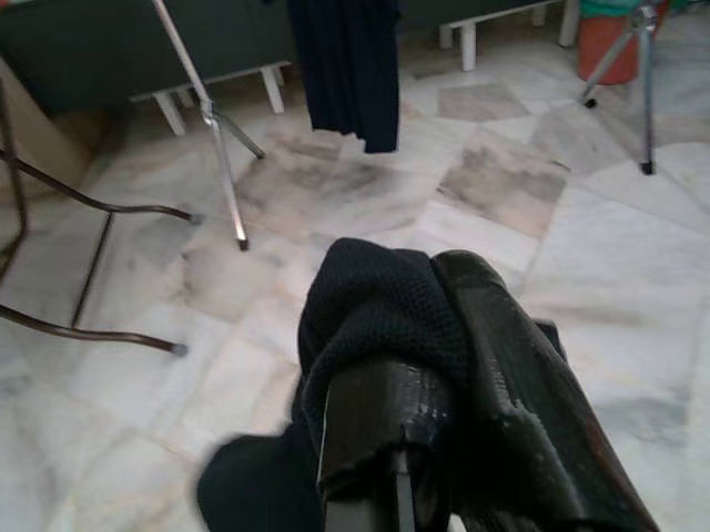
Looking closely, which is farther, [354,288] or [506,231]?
[506,231]

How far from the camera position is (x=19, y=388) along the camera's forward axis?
3.308 ft

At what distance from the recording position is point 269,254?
1171 mm

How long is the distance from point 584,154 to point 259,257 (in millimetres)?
927

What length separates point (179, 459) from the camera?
0.840m

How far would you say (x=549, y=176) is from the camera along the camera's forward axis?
118.9 centimetres

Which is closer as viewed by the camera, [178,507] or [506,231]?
[178,507]

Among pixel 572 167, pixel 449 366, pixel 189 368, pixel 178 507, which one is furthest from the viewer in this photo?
pixel 572 167

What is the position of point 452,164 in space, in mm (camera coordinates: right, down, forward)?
(279, -275, 1292)

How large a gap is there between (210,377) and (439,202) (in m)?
0.709

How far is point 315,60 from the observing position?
112.7 cm

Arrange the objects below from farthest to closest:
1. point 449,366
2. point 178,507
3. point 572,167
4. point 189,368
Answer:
1. point 572,167
2. point 189,368
3. point 178,507
4. point 449,366

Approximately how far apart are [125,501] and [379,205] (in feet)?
2.837

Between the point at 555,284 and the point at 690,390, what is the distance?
0.295 m

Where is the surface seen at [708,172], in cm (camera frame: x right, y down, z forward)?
(88.4, -22.0, 111.7)

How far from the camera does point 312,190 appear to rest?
4.355ft

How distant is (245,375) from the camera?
937 mm

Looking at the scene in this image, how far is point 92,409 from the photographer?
36.99 inches

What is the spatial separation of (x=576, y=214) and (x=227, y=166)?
88.2 cm

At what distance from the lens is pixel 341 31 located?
100.3cm

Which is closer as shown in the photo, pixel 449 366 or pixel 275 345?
pixel 449 366

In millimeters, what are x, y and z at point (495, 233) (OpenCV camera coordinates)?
(338, -65, 1083)

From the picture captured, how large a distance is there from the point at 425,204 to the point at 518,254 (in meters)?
0.285
